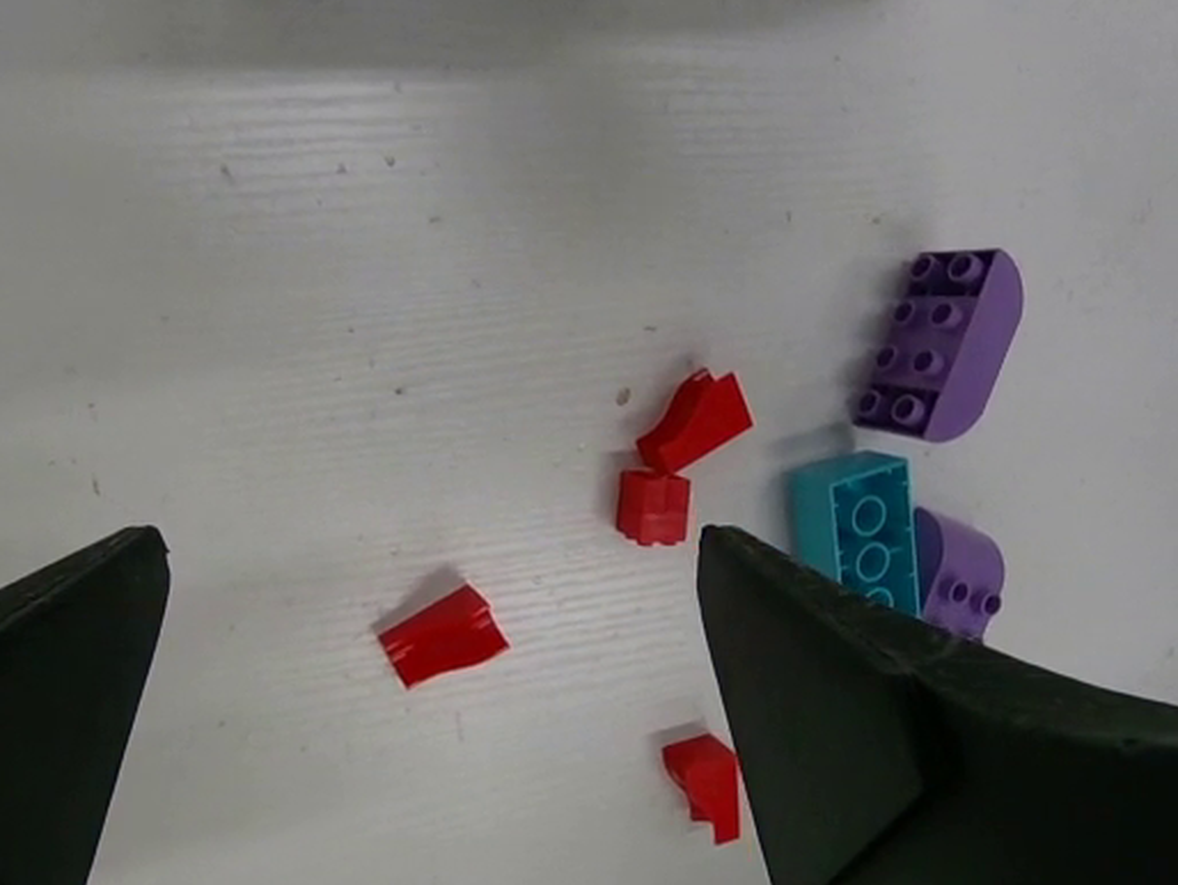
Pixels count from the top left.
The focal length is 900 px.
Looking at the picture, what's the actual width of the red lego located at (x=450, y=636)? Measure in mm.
19 millimetres
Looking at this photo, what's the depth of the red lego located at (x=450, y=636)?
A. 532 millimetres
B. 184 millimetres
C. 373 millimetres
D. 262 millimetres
D. 262 millimetres
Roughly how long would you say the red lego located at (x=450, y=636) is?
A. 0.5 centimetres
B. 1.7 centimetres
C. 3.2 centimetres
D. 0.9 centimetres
C. 3.2 centimetres
